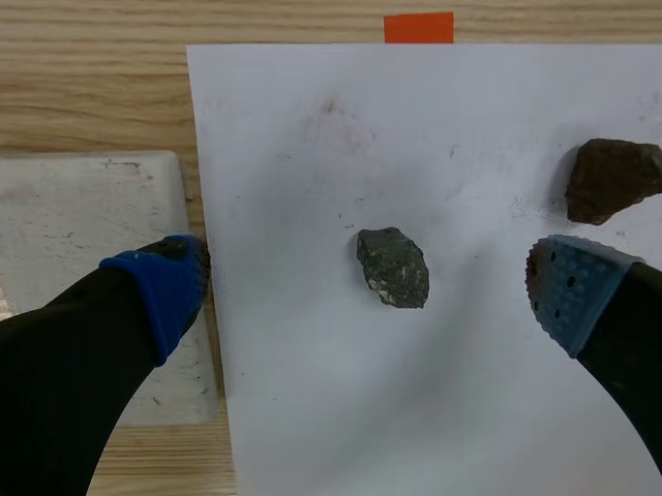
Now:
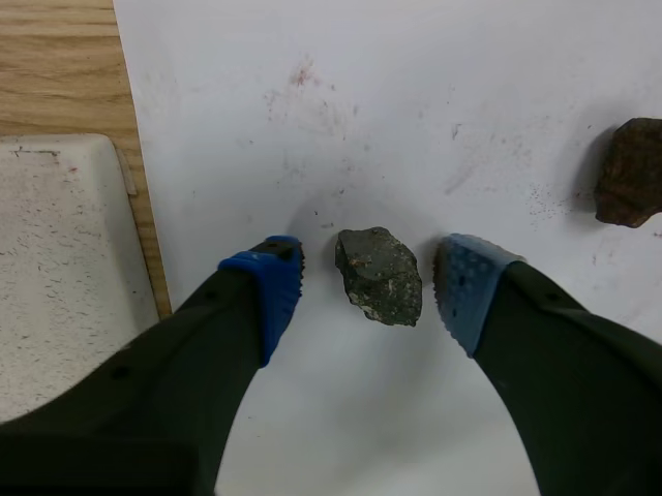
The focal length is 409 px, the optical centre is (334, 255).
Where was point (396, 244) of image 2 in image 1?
[406, 240]
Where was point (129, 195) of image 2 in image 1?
[187, 200]
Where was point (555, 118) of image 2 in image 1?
[532, 139]
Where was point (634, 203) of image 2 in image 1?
[595, 203]
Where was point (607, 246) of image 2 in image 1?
hidden
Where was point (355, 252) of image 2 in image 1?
[374, 246]
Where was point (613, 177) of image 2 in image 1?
[578, 186]
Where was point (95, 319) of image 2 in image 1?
hidden
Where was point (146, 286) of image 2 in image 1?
hidden
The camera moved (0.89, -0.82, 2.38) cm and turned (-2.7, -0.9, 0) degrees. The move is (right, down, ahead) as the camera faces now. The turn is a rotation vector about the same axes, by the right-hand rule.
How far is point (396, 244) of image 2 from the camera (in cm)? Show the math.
In image 1: (406, 240)
Lens distortion: small
Without the rotation = (406, 240) rotated by (2.7, 0.9, 0) degrees = (413, 221)
Disparity in y = 221 - 244 = -23 px
Pixels from centre = 221 - 255 = -34 px
Depth = (focal length · move down - pixels from centre · move ahead) / disparity = (409 · (-0.82) - (-34) · 2.38) / (-23) = (-335.38 - (-80.92)) / (-23) = -254.46 / (-23) = 11.1 cm
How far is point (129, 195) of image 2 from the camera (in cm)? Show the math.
In image 1: (187, 200)
Lens distortion: small
Without the rotation = (187, 200) rotated by (2.7, 0.9, 0) degrees = (193, 181)
Disparity in x = 193 - 129 = 64 px
Pixels from centre = 193 - 334 = -141 px
Depth = (focal length · move right - pixels from centre · move ahead) / disparity = (409 · 0.89 - (-141) · 2.38) / 64 = (364.01 - (-335.58)) / 64 = 699.59 / 64 = 10.9 cm
